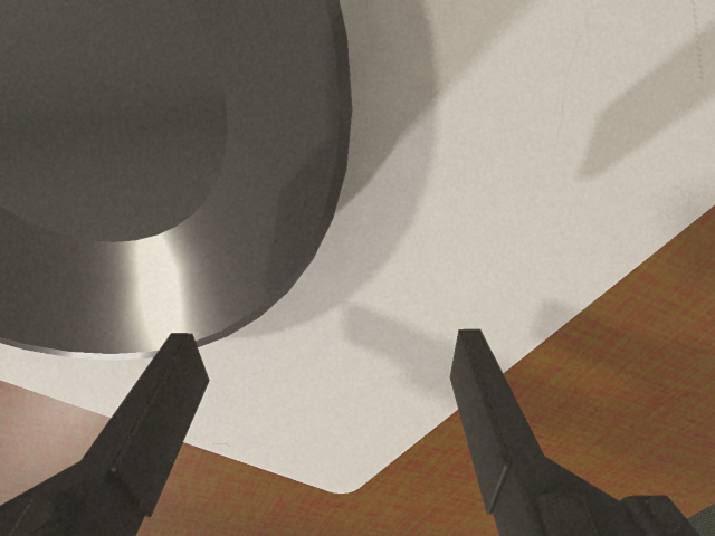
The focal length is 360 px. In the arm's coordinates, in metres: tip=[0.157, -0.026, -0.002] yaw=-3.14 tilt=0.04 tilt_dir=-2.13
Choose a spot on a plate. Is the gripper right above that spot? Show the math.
Plate: at (163, 165)
Where the gripper would land: (333, 275)
Error right in the image ≈ -0.051 m
Error up in the image ≈ 0.045 m
Image right, in the arm's axes = (cos(yaw), sin(yaw)) = (cos(-3.14), sin(-3.14)) = (-1.000, -0.002)
Image up, in the arm's axes = (-sin(yaw), cos(yaw)) = (0.002, -1.000)
Move = error right × image right + error up × image up = -0.051 × (-1.000, -0.002) + 0.045 × (0.002, -1.000) = (0.051, -0.045) m
New position = tip + move = (0.157, -0.026) + (0.051, -0.045) = (0.208, -0.071) m
Length of the move = √(0.051² + (-0.045)²) = 0.068 m
Lined up (within 0.02 m)? 0.068 ≥ 0.02, so no
